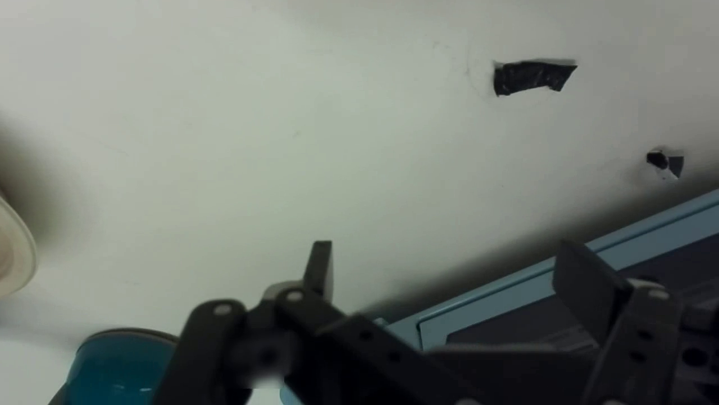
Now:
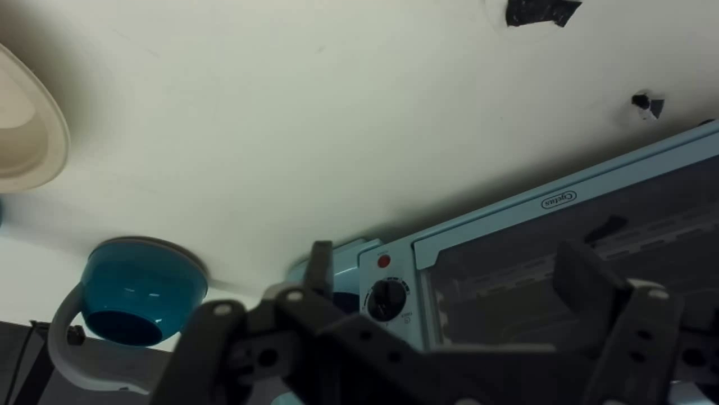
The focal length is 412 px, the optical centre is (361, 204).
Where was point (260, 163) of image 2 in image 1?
[246, 249]
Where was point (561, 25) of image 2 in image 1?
[557, 89]
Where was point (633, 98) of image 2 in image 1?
[648, 156]
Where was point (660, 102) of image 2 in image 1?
[680, 159]
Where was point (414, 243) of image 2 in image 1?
[420, 323]
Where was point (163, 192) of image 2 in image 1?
[147, 283]
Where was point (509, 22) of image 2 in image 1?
[498, 92]
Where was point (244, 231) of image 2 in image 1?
hidden
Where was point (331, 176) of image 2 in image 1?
hidden
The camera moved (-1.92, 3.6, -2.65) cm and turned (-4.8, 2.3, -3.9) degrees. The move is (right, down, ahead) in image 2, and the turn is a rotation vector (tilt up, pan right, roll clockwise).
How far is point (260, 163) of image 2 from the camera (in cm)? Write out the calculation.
Match in image 1: (246, 249)
Lens distortion: small
Corrected for the turn = (246, 249) rotated by (4.8, -2.3, 3.9) degrees = (227, 206)
Disparity in y = 206 − 163 = 43 px
Pixels from centre = 206 − 204 = 2 px
Depth = (focal length × move down − pixels from centre × move ahead) ÷ disparity = (412 × 3.6 − 2 × (-2.65)) ÷ 43 = (1483.2 − (-5.3)) ÷ 43 = 1488.5 ÷ 43 = 34.6 cm
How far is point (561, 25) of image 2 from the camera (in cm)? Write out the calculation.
Match in image 1: (557, 89)
Lens distortion: small
Corrected for the turn = (557, 89) rotated by (4.8, -2.3, 3.9) degrees = (550, 67)
Disparity in y = 67 − 25 = 42 px
Pixels from centre = 67 − 204 = -137 px
Depth = (focal length × move down − pixels from centre × move ahead) ÷ disparity = (412 × 3.6 − (-137) × (-2.65)) ÷ 42 = (1483.2 − 363.05) ÷ 42 = 1120.15 ÷ 42 = 26.7 cm
